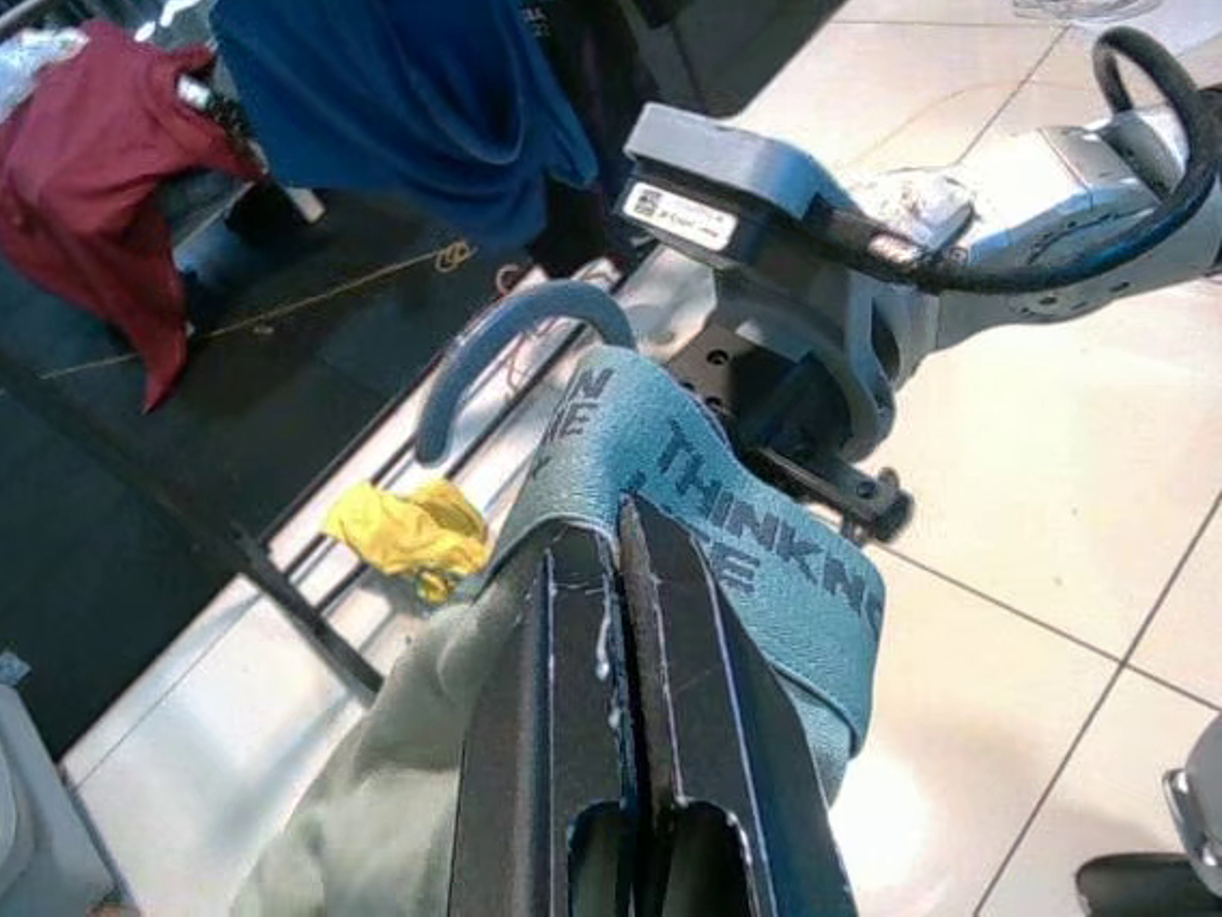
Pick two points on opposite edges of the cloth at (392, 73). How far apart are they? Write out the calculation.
Real span ≈ 35.4 cm
Opposite edges: (262, 139), (517, 11)
Span in the image = √((517 - 262)² + (139 - 11)²) = 285 px
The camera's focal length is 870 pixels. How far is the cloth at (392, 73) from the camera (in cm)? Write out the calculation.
Distance from the camera = focal length · real span / span in the image = 870 · 35.4 / 285 = 108.1 cm
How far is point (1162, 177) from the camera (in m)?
0.281
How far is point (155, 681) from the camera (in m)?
1.216
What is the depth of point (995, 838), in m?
0.809
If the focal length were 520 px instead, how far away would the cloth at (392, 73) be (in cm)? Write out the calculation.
Distance from the camera = focal length · real span / span in the image = 520 · 35.4 / 285 = 64.6 cm
